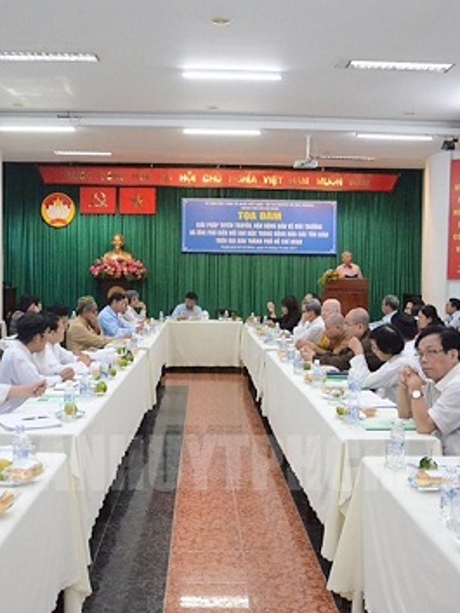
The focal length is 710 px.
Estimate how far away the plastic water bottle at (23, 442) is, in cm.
270.1
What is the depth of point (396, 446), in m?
2.764
